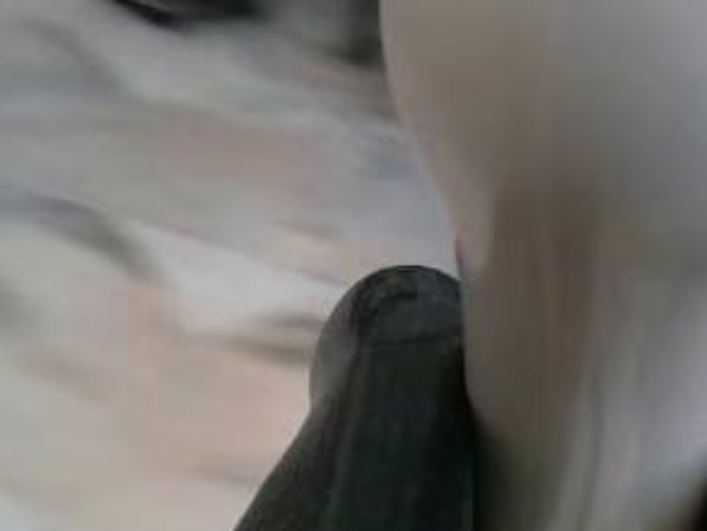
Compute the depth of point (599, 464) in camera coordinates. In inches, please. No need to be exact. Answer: 3 inches
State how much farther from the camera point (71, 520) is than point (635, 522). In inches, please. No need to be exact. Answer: 36 inches
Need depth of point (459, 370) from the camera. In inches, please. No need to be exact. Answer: 3 inches
